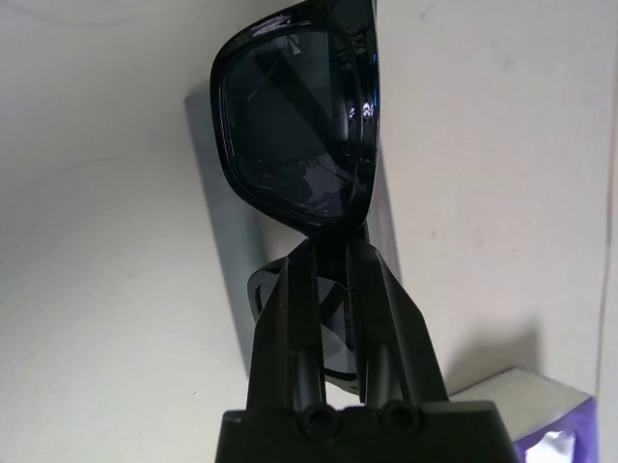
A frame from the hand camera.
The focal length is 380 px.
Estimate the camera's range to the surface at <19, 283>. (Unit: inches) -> 7 in
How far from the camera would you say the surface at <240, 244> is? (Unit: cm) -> 22 cm
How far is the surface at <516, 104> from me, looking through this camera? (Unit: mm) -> 282 mm
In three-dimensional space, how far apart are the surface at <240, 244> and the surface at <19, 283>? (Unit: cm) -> 11 cm
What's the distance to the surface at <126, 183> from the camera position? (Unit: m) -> 0.19 m
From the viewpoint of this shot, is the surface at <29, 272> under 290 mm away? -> yes
